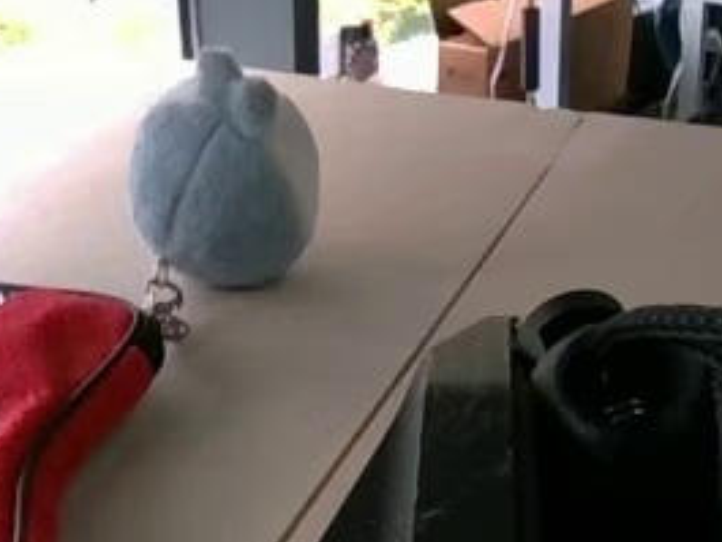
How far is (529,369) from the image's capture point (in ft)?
0.265

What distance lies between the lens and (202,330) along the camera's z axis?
371mm

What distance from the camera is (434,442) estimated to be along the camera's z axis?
0.235 feet

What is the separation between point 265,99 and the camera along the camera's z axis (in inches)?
14.43

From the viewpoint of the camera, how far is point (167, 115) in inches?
14.72

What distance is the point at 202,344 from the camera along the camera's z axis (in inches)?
14.34

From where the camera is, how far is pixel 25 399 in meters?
0.296

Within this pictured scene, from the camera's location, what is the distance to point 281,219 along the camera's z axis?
0.383 meters

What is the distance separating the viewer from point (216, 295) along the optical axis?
395mm
